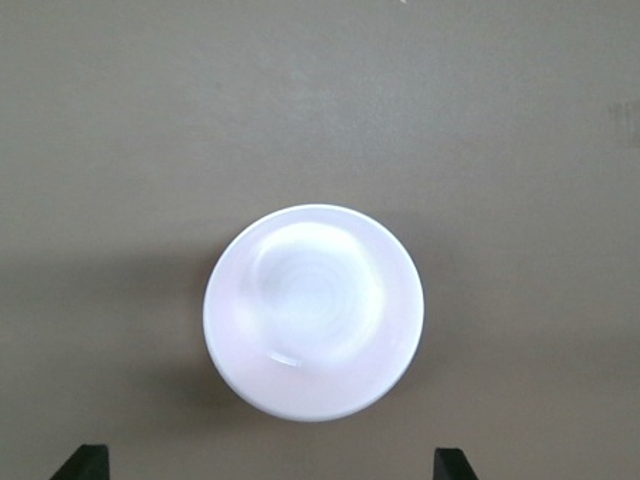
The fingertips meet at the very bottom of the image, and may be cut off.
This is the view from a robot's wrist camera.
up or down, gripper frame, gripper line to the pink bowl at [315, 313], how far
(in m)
Up by 0.009 m.
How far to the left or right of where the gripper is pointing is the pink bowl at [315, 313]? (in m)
Right by 0.015 m.
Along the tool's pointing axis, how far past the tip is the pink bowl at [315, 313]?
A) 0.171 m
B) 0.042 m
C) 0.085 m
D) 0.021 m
A
